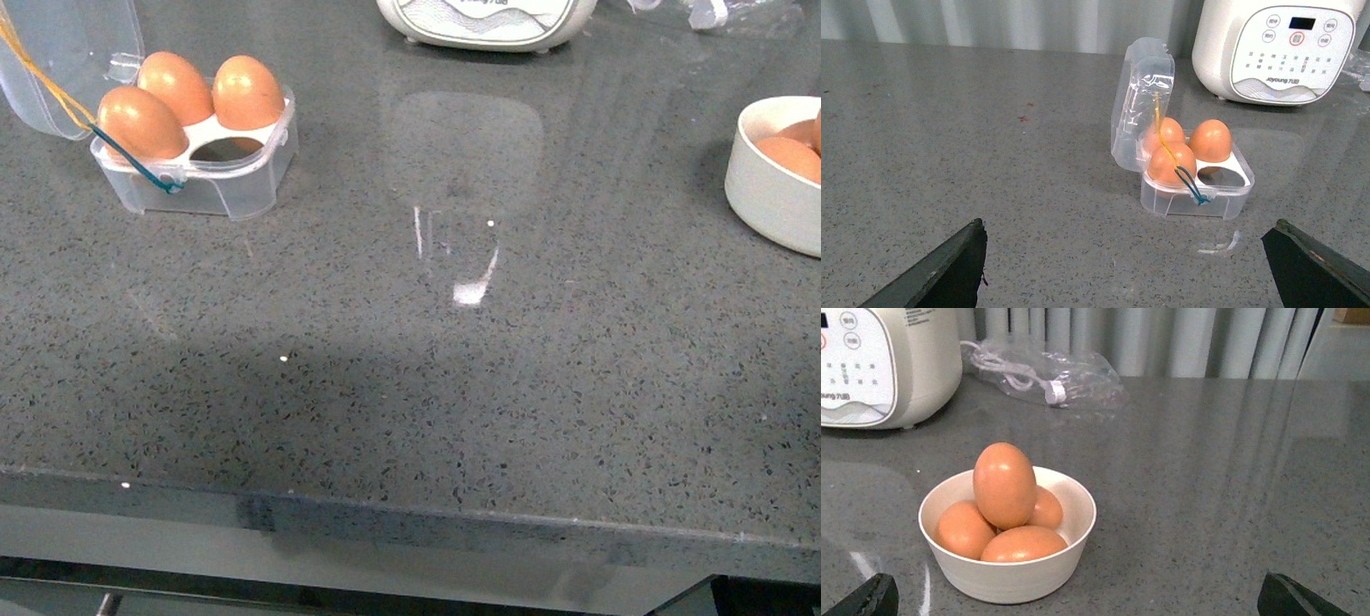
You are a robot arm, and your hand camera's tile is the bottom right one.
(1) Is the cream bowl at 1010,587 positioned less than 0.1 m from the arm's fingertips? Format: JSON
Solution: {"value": false}
